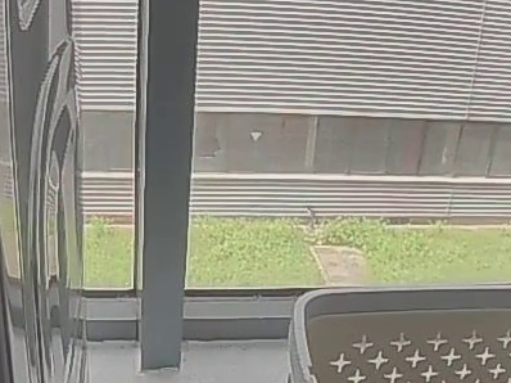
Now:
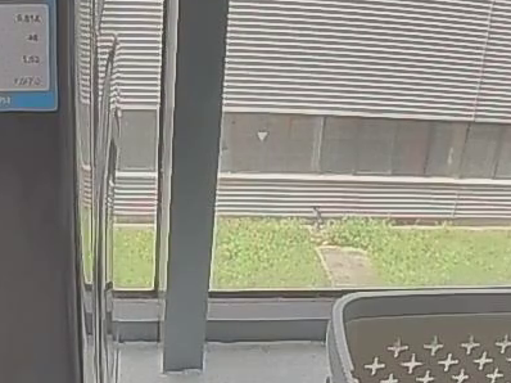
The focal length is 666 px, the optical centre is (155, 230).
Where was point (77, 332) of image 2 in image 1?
[3, 324]
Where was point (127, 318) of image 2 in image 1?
[101, 316]
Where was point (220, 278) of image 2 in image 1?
[210, 277]
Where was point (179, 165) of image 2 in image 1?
[152, 164]
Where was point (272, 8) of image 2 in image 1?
[265, 8]
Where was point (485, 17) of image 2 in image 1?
[462, 14]
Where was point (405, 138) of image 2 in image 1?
[382, 135]
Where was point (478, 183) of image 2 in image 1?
[457, 180]
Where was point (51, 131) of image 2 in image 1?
out of view
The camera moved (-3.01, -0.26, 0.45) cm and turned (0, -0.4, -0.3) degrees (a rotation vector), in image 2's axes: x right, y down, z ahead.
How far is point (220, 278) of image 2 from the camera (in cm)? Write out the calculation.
Match in image 1: (210, 277)
Lens distortion: small
With the camera's turn undone = (210, 277) rotated by (0, 0.4, 0.3) degrees = (214, 277)
Shift in x = 214 - 220 = -6 px, too small to triangulate
Estimated depth: about 116.7 cm
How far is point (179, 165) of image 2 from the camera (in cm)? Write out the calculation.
Match in image 1: (152, 164)
Lens distortion: small
With the camera's turn undone = (152, 164) rotated by (0, 0.4, 0.3) degrees = (157, 164)
Shift in x = 157 - 179 = -22 px
Pixels from centre = 157 - 155 = 2 px
Depth = (focal length * move right - pixels from centre * move ahead) / shift = (666 * (-3.01) - 2 * 0.45) / (-22) = (-2004.66 - 0.9) / (-22) = -2005.56 / (-22) = 91.2 cm
